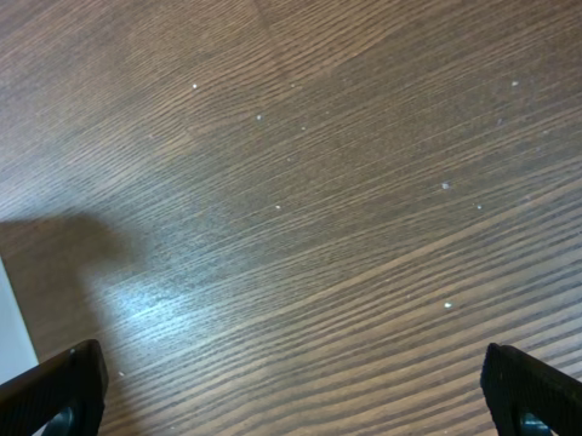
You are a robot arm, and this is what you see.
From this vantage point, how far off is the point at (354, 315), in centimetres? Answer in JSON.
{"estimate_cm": 23.3}
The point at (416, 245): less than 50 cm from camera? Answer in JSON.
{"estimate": true}
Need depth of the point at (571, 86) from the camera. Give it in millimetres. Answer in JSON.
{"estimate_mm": 205}
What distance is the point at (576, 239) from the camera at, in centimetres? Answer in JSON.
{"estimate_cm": 20.3}
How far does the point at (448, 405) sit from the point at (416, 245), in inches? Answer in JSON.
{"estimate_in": 3.6}
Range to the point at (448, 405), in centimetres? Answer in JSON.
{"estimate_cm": 21.8}
